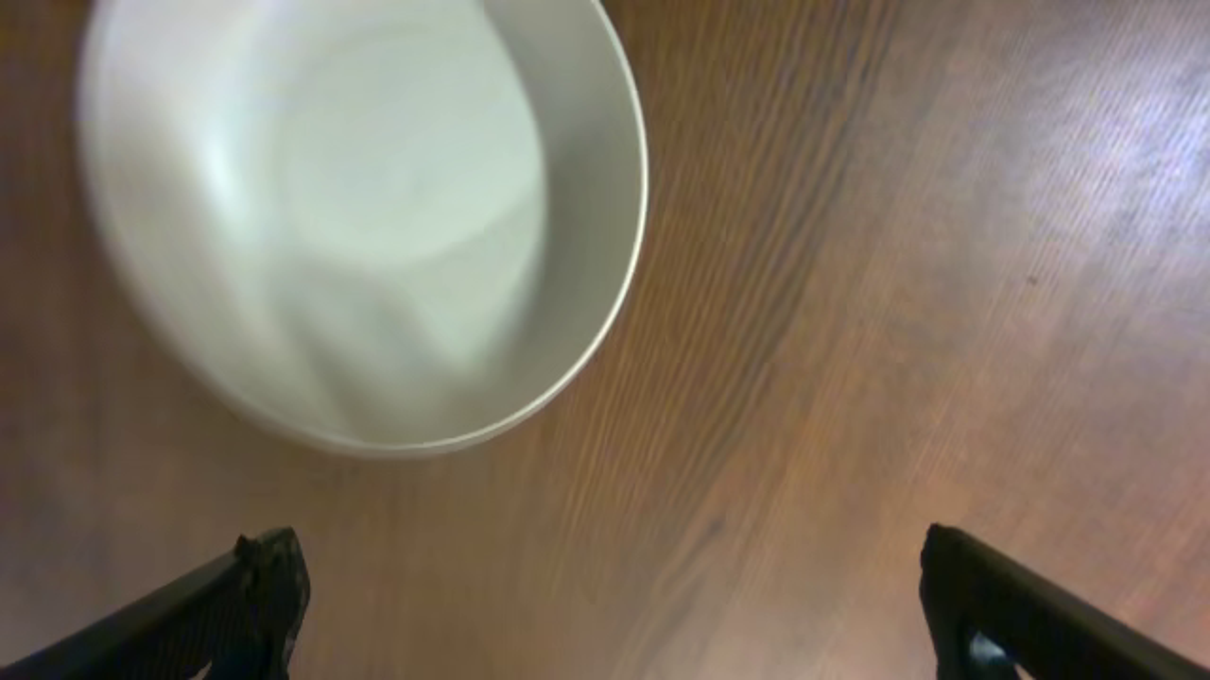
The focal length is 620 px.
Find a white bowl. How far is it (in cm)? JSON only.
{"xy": [367, 157], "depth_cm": 25.1}
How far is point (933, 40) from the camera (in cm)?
21.5
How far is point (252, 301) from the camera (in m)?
0.252
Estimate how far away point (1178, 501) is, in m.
0.252
